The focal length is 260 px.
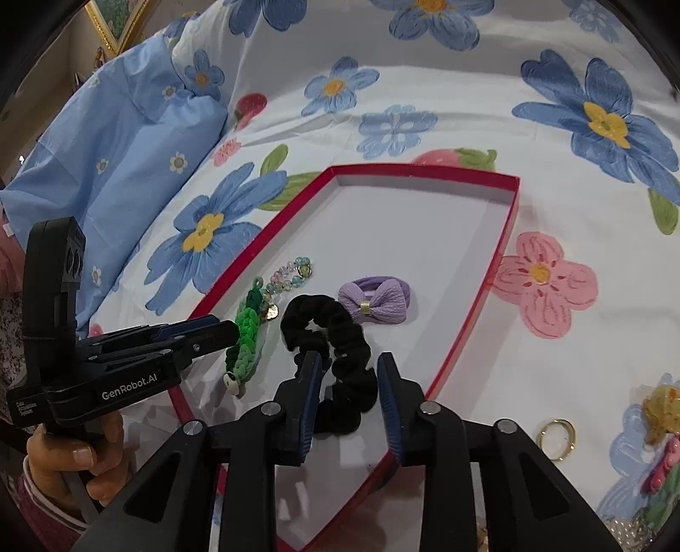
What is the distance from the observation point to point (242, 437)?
0.06 metres

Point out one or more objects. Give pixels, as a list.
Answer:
- black scrunchie [340,353]

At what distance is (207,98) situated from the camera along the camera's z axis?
458 millimetres

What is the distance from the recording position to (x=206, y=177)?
17.57 inches

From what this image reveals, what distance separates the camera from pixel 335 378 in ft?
0.49

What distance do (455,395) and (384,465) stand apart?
0.175 feet

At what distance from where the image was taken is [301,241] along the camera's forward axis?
254 mm

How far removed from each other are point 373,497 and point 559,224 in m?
0.22

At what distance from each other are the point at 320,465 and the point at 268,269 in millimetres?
182

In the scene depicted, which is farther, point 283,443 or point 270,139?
point 270,139

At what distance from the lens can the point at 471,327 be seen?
0.13 meters

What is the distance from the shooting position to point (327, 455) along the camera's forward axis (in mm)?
128

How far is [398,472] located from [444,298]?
0.356ft

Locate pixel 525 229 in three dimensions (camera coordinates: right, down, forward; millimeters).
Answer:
(137, -47, 161)

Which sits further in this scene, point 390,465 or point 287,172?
point 287,172

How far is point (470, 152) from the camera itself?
0.21 meters

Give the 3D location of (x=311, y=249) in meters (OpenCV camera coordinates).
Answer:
(-0.032, -0.039, 0.242)

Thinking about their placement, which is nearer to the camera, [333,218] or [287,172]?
[333,218]
